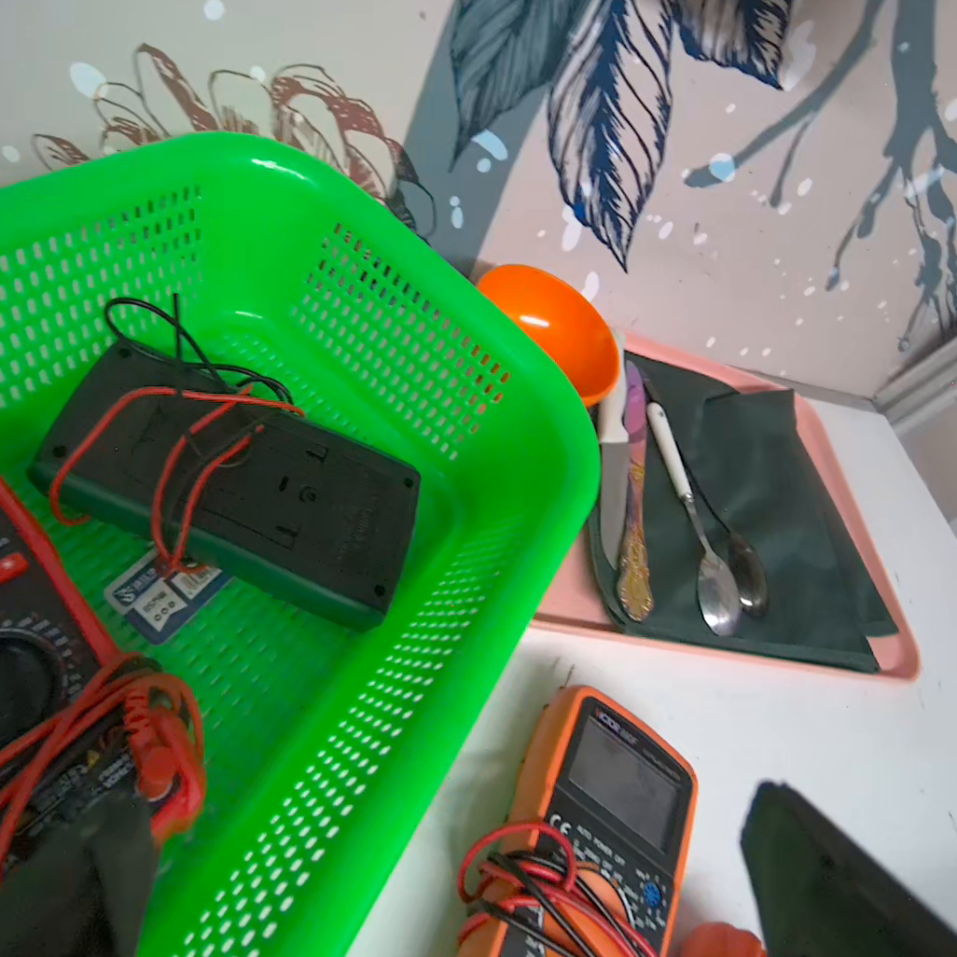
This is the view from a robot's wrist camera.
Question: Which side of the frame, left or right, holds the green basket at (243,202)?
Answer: Left

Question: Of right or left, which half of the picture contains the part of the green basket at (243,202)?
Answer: Left

